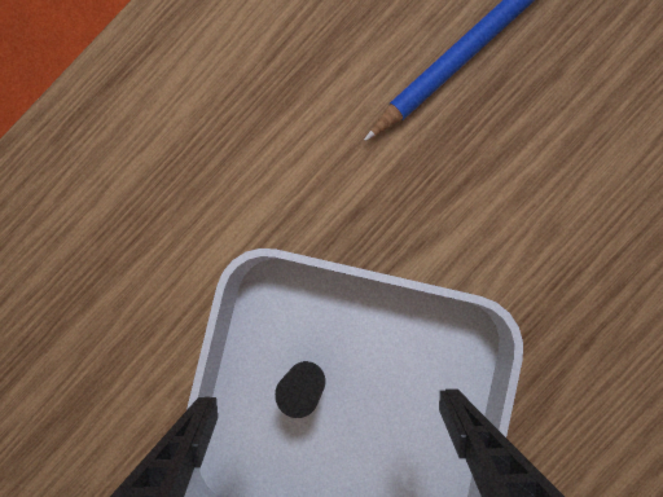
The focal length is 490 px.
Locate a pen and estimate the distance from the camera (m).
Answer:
(449, 62), 0.232 m

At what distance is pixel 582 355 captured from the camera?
228 mm

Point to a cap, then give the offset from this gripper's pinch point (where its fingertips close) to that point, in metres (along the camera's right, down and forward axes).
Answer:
(301, 390), offset (-0.012, 0.012, 0.055)

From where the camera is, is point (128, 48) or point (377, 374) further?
point (128, 48)

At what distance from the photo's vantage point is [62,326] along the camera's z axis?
0.248 metres

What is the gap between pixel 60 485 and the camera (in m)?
0.242

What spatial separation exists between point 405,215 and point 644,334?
0.123 meters

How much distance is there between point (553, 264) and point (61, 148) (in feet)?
0.835

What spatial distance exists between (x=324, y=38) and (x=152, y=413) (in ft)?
0.679

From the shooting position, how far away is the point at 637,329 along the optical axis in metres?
0.227

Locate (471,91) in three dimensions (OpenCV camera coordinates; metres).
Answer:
(0.069, -0.078, 0.241)

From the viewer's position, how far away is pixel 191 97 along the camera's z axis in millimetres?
251

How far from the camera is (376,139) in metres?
0.243

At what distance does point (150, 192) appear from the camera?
250 mm

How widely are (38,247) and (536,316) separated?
0.824 feet

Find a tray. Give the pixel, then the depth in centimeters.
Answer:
(365, 379), 23.2 centimeters

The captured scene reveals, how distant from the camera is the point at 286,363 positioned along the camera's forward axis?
9.26 inches

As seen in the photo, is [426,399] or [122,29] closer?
[426,399]

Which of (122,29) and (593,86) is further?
(122,29)

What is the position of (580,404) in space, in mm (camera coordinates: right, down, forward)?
(116, 72, 227)
